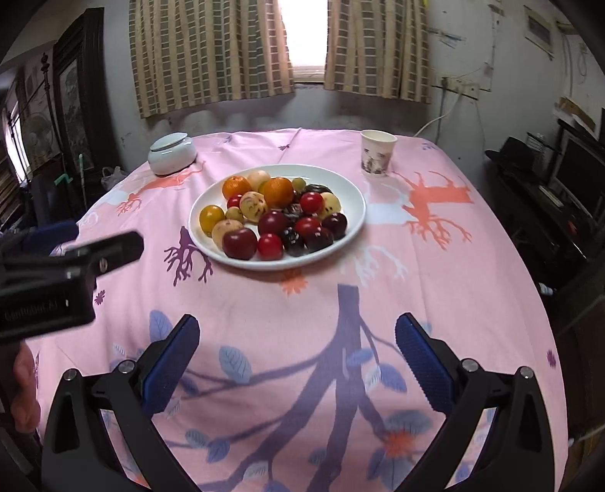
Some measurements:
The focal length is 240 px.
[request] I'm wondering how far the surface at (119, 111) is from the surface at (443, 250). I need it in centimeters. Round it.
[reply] My estimate is 188 cm.
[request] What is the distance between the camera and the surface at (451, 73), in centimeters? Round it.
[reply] 73 cm.
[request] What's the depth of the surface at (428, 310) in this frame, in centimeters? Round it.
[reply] That's 22 cm.
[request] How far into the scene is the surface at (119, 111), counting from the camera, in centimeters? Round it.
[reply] 105 cm, roughly.
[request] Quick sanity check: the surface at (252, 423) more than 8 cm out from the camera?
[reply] Yes
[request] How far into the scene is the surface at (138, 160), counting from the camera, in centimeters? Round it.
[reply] 128 cm, roughly.
